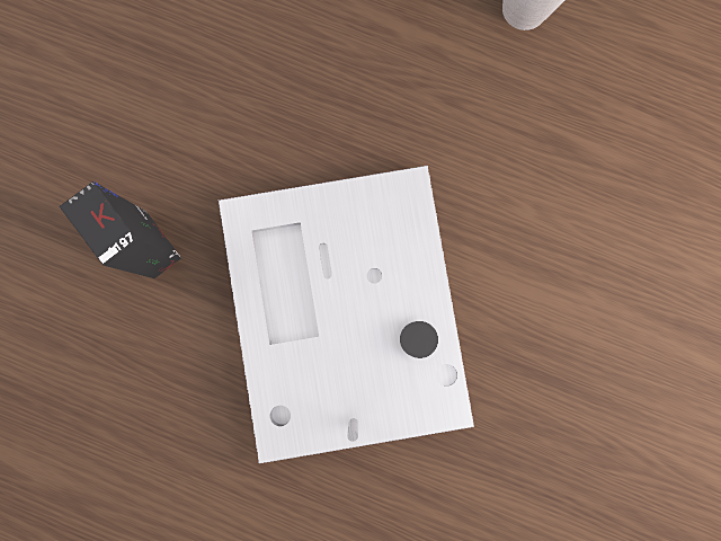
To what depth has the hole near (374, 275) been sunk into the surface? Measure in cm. 0.6 centimeters.
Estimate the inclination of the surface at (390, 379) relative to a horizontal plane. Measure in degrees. 0 degrees.
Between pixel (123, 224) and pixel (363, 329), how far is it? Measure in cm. 18.5 centimeters.
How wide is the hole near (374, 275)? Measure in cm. 1.1 centimeters.
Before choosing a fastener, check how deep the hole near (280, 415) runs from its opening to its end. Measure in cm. 1.3 centimeters.
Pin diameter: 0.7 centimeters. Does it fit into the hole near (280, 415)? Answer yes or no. Yes.
